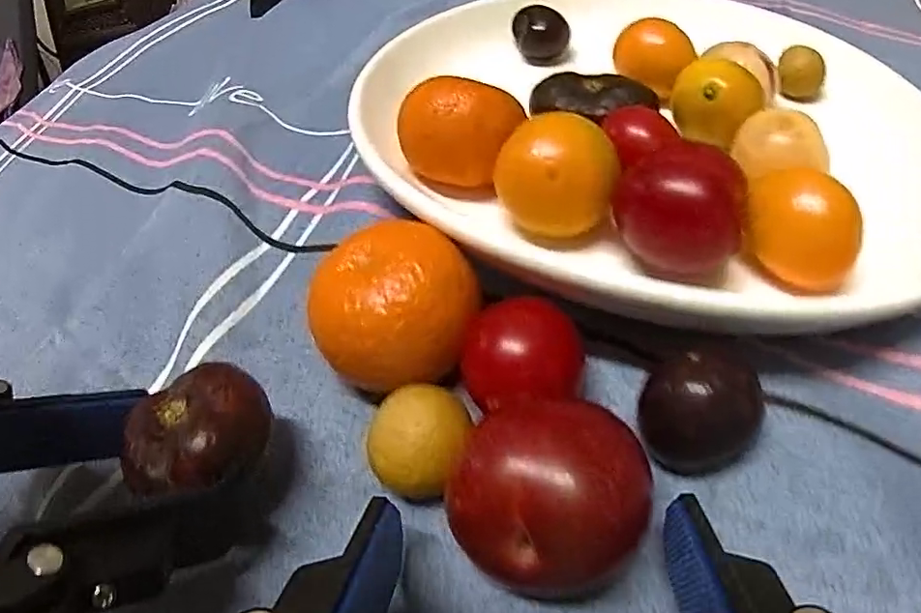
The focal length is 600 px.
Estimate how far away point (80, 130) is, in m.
0.278
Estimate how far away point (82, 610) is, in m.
0.072
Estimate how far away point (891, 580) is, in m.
0.116
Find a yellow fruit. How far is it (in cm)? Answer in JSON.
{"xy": [416, 441], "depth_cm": 12.8}
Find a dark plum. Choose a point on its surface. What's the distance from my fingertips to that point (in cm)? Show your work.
Where the fingertips would meet: at (541, 522), depth ≈ 12.9 cm
Dark plum: at (698, 409), depth ≈ 12.9 cm
Ahead = object depth − fingertip depth = 12.9 − 12.9 = 0.0 cm
Right of the fingertips ≈ 3.5 cm
Down from the fingertips ≈ -2.5 cm
Straight-line distance = √(ahead² + right² + down²) = √(0.0² + 3.5² + (-2.5)²) = 4.3 cm
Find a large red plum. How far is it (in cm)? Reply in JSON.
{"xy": [547, 495], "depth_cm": 10.3}
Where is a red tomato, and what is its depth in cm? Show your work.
Position in the image: (523, 351)
Edge pixels: (460, 363), (580, 339)
Apparent size = √((580 − 460)² + (363 − 339)²) = 122 px
Physical size ≈ 2.9 cm
Depth = focal length × physical size / apparent size = 600 × 2.9 / 122 = 14.3 cm
